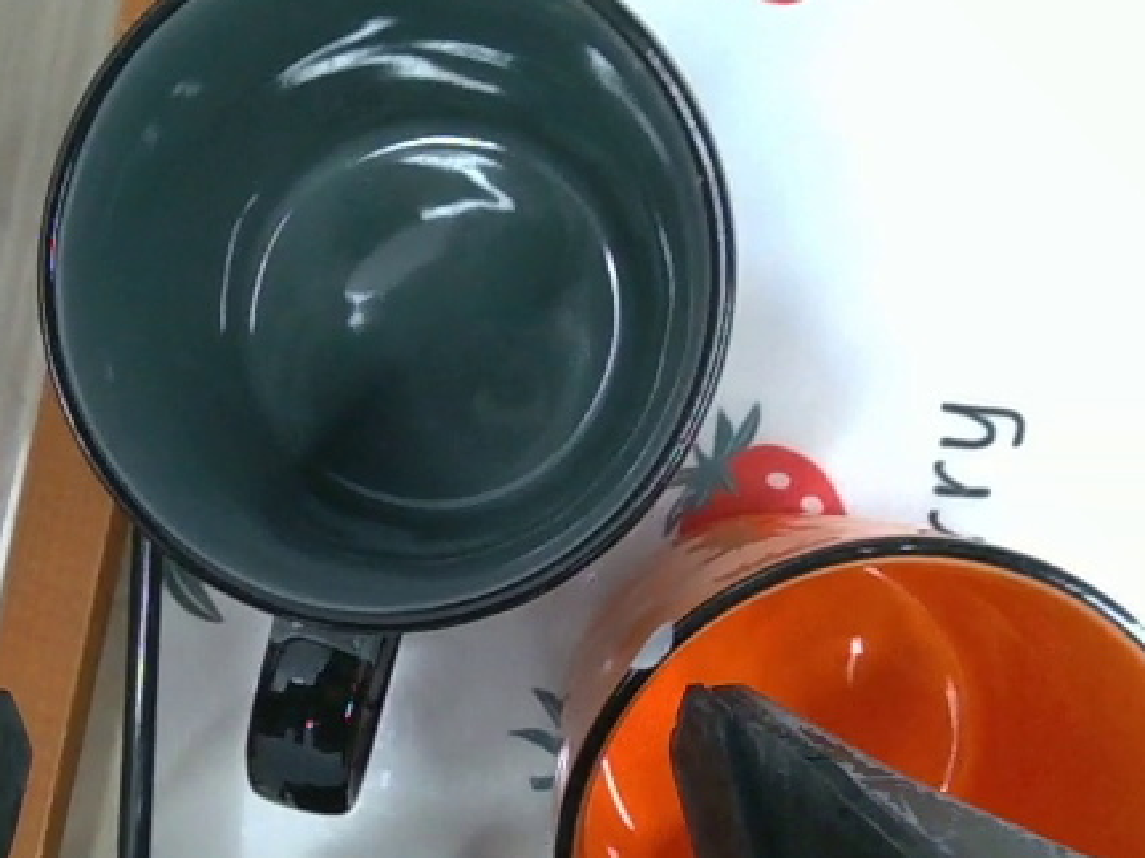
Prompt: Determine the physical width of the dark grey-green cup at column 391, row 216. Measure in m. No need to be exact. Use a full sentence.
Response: The true width of the dark grey-green cup at column 391, row 216 is 0.09 m.

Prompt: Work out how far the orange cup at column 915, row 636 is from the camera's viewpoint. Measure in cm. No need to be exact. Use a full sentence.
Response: The camera sees the orange cup at column 915, row 636 at a depth of 21 cm.

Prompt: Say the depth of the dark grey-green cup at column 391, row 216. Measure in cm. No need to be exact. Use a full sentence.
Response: Looking through the camera, the dark grey-green cup at column 391, row 216 is about 23 cm away.

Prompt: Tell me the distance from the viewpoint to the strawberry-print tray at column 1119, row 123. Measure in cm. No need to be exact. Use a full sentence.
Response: In camera coordinates, the strawberry-print tray at column 1119, row 123 has a depth of 21 cm.

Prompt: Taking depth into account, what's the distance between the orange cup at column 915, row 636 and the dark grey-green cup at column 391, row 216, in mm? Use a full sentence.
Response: The orange cup at column 915, row 636 and the dark grey-green cup at column 391, row 216 are 127 mm apart.

